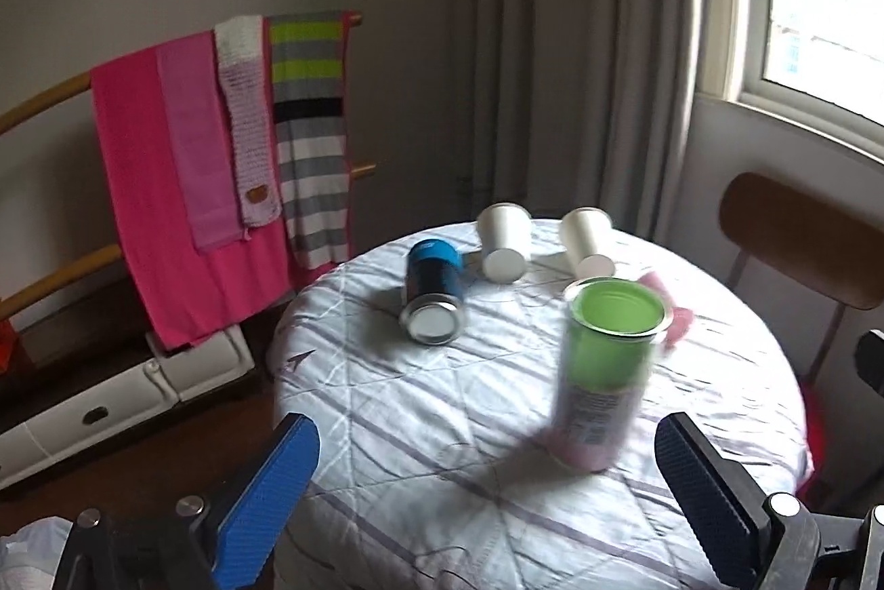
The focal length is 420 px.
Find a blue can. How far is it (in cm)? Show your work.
Pixel: (434, 317)
Opposite edges: (404, 291), (462, 291)
Size in pixels = 462 - 404 = 58 px
Actual size ~ 5.5 cm
Depth = focal length * actual size / size in pixels = 420 * 5.5 / 58 = 39.8 cm
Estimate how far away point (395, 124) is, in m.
1.39
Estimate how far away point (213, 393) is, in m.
1.08
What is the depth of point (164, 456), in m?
0.94
